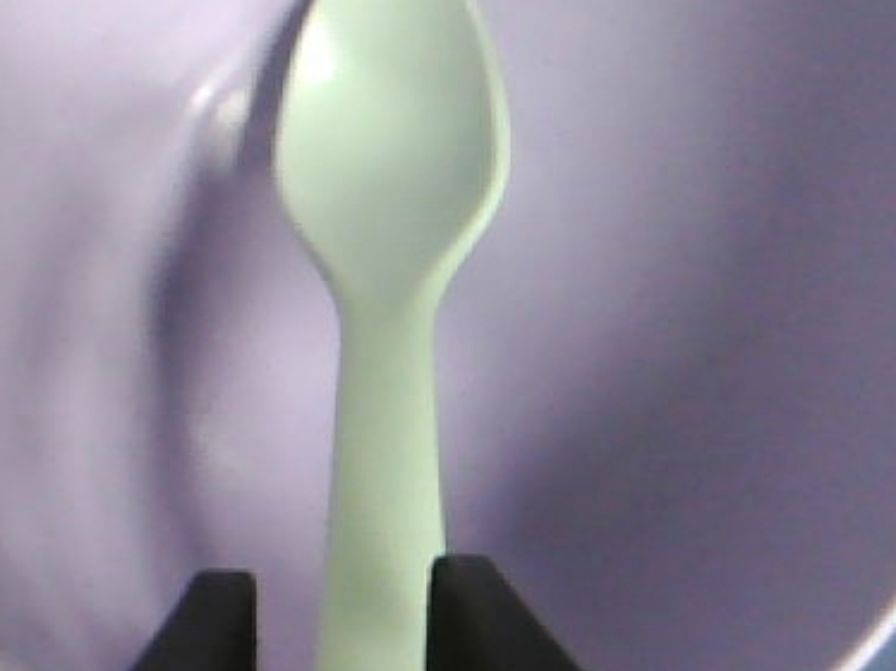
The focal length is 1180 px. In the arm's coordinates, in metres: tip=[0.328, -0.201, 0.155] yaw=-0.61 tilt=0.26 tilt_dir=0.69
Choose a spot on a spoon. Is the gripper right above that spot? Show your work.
Spoon: at (391, 121)
Going straight down, the gripper lands at: (333, 578)
Gap right in the image ~ 0.010 m
Gap up in the image ~ 0.055 m
Image right, in the arm's axes = (cos(yaw), sin(yaw)) = (cos(-0.61), sin(-0.61)) = (0.820, -0.573)
Image up, in the arm's axes = (-sin(yaw), cos(yaw)) = (0.573, 0.820)
Move = gap right * image right + gap up * image up = 0.010 * (0.820, -0.573) + 0.055 * (0.573, 0.820) = (0.040, 0.039) m
Goal = tip + move = (0.328, -0.201) + (0.040, 0.039) = (0.368, -0.162) m
Distance to move = sqrt(0.040**2 + 0.039**2) = 0.056 m
Lined up (within 0.02 m)? 0.056 >= 0.02, so no
